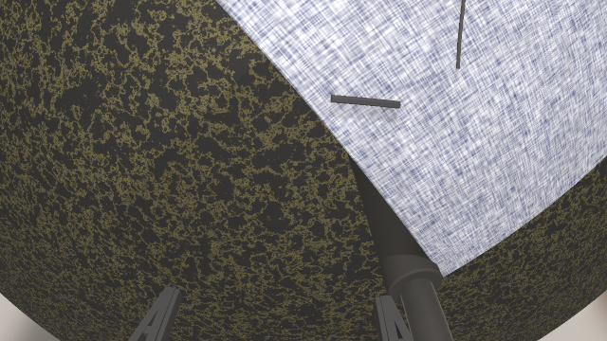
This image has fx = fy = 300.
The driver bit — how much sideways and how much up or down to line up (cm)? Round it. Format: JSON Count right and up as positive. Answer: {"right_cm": 7, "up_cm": 1}
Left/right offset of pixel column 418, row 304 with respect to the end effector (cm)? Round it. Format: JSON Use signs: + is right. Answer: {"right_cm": 17}
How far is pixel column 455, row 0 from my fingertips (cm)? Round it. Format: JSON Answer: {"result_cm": 30}
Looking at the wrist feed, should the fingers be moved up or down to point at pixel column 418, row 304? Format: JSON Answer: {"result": "down"}
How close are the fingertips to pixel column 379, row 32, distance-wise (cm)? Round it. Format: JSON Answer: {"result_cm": 25}
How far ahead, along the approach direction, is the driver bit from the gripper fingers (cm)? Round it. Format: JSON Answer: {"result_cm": 22}
